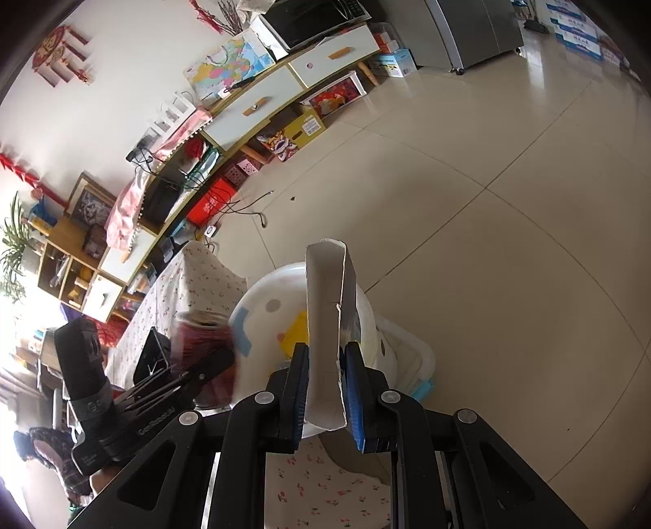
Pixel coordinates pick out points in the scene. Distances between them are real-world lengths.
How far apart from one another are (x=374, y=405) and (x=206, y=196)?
4.333 ft

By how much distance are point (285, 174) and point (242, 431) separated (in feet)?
3.575

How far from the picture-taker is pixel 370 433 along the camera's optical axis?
6.4 cm

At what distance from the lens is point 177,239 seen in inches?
45.19

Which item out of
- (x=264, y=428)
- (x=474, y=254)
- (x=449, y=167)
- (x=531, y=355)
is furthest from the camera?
(x=449, y=167)

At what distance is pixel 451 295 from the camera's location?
480 millimetres

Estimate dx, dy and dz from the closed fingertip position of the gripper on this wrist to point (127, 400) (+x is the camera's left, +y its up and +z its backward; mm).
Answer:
(177, -64, -22)

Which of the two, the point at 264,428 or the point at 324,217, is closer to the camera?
the point at 264,428

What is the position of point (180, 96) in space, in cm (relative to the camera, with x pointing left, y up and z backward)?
(72.6, 94.6, -81.3)

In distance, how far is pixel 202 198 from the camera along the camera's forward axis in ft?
3.671

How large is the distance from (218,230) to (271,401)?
1.176 metres

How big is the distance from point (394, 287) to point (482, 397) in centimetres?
30.9

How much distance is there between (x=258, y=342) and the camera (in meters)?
0.327

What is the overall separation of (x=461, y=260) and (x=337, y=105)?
1068 millimetres

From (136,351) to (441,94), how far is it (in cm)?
138.1

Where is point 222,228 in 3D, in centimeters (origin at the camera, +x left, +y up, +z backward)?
(49.1, 27.0, -108.4)

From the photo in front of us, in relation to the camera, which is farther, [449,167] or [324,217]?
[324,217]

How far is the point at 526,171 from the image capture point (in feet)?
1.551

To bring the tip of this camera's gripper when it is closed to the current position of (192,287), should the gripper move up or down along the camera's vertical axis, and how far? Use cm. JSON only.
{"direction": "up", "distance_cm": 3.4}

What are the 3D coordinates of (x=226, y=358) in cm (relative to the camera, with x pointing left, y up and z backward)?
(8.9, -6.4, -20.4)

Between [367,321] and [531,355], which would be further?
[531,355]

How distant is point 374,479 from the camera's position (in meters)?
0.283

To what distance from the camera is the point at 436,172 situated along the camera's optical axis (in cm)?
62.3

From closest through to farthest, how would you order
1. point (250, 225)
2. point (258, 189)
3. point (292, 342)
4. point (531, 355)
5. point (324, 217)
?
1. point (292, 342)
2. point (531, 355)
3. point (324, 217)
4. point (250, 225)
5. point (258, 189)

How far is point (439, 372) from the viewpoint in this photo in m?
0.431

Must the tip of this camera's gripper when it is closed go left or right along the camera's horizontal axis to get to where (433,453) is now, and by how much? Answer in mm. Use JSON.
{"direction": "right", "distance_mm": 26}

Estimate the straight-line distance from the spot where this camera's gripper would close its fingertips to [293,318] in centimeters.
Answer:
22.9
